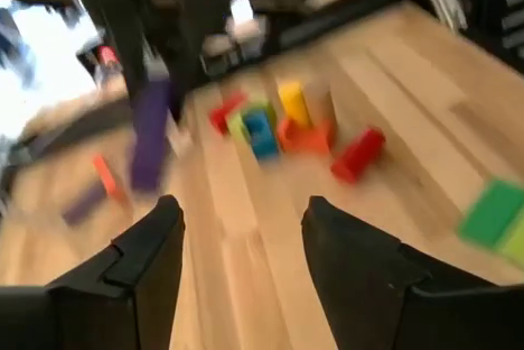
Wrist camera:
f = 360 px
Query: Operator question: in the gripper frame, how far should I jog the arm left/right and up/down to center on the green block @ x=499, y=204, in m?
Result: right 0.229 m; down 0.085 m
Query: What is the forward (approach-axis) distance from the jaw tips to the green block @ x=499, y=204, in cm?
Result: approx. 16.7 cm
